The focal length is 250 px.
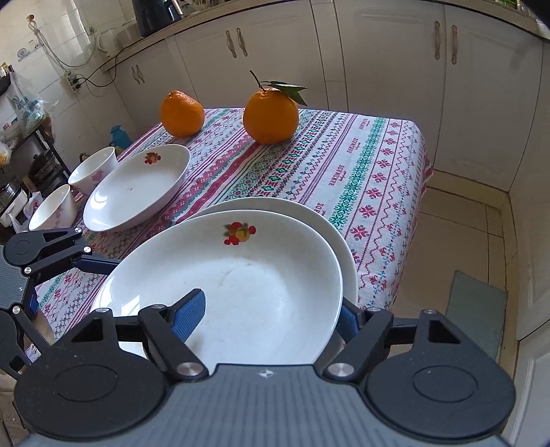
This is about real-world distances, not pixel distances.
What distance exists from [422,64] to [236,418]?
38.33 inches

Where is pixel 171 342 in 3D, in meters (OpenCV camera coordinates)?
(-0.028, 0.032, 0.068)

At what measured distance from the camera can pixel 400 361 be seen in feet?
0.179

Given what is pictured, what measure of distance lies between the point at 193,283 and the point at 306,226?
0.089 metres

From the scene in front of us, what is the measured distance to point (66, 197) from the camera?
0.321 m

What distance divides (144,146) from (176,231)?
0.385m

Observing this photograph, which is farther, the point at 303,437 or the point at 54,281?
the point at 54,281

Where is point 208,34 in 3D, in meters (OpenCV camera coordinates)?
(-0.262, -0.918, 0.879)

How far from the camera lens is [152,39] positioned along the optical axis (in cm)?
97.8

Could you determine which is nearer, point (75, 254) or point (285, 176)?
point (75, 254)

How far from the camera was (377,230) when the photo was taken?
0.719 feet

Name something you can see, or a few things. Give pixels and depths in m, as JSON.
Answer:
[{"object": "patterned tablecloth", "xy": [343, 165], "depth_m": 0.290}, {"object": "tiled floor", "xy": [457, 240], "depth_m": 0.748}]

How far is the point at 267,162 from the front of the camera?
0.324 metres

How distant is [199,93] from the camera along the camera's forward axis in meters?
1.202

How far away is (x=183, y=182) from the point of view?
307 mm

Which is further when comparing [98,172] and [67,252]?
[98,172]

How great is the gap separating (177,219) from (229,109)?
1.036ft

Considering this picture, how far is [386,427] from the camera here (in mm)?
36
